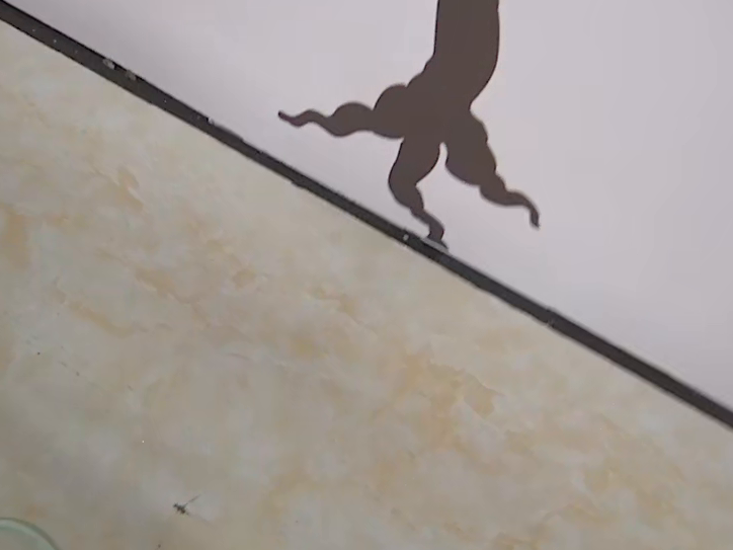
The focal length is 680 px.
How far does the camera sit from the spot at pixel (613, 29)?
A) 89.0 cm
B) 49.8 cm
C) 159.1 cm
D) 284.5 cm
B
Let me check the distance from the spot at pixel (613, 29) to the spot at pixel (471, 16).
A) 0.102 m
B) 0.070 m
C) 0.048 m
A
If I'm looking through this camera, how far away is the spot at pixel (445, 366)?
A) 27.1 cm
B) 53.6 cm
B
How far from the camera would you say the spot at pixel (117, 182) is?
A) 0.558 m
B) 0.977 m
A
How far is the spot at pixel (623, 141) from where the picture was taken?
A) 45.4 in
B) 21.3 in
B
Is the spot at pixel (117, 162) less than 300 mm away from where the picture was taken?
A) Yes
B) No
B
